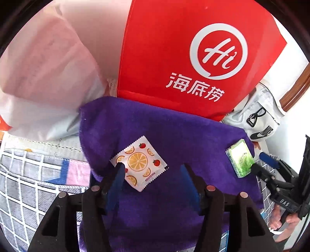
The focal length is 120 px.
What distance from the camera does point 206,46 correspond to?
97 millimetres

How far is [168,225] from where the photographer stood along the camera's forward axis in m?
0.132

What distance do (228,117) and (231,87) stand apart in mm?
144

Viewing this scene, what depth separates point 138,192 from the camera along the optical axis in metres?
0.145

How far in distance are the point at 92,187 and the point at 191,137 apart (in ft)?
0.610

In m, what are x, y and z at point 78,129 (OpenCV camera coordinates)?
(-0.106, -0.008, 0.145)

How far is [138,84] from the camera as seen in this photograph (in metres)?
0.153

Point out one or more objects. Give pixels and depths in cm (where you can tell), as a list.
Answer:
- pack (240, 161): 20.2 cm
- purple towel (174, 135): 20.3 cm
- white logo (194, 58): 11.3 cm
- pale pink plastic bag (43, 67)

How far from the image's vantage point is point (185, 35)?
8.9 centimetres

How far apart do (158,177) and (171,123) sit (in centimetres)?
9.2

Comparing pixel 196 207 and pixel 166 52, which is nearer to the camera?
pixel 196 207

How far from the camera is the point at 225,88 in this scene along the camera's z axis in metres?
0.152

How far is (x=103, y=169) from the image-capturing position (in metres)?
0.120

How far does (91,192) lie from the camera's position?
0.224ft

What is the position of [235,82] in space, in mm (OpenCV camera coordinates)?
(128, -81, 139)

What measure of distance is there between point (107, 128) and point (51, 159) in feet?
0.335

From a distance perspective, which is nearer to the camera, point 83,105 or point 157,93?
point 83,105

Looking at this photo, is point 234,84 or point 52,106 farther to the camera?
point 234,84
